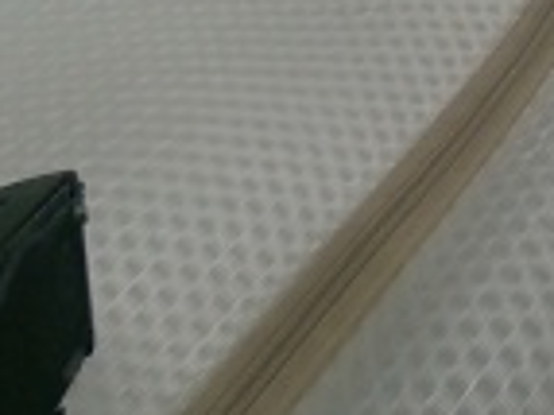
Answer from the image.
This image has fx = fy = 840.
From the viewpoint of this shot, is the point at (156, 203) under 6 cm away? Return a boolean.
Answer:
false
Is the point at (300, 234) in excess of 30 cm from the lens? Return a boolean.
Answer:
false
Depth of the point at (94, 199) from the viewer?
Answer:
about 13.8 cm
How far back from the lens is the point at (187, 83)?
Answer:
about 14.9 cm
Determine the distance from the point at (277, 327) to the point at (300, 234).
Answer:
about 1.6 cm
What distance is the point at (435, 129) from the camera at?
Answer:
about 14.2 cm
What's the depth of the point at (280, 164) in this frame?
Answer:
about 14.1 cm
How far off is the point at (277, 327) from whoever took this picture?
Answer:
about 12.7 cm
